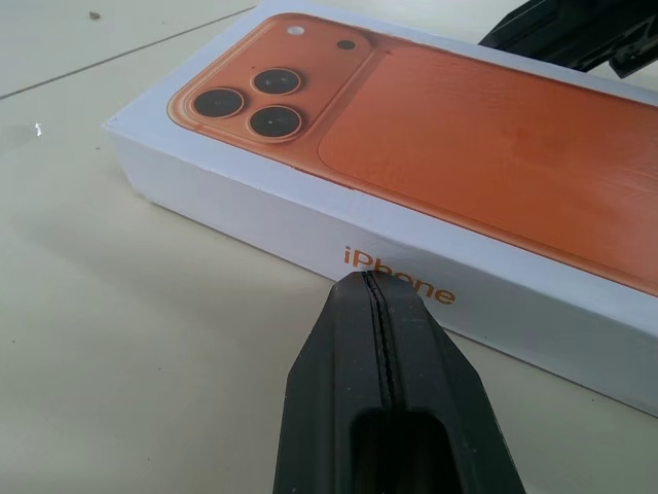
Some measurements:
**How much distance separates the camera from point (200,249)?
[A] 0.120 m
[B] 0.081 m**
A

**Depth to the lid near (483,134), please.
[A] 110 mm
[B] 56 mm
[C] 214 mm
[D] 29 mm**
A

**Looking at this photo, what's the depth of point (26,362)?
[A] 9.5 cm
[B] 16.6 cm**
A

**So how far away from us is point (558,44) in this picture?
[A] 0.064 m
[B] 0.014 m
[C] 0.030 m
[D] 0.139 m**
D

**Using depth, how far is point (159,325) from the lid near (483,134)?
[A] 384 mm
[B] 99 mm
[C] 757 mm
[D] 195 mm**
B

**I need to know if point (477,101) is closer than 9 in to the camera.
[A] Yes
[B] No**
A

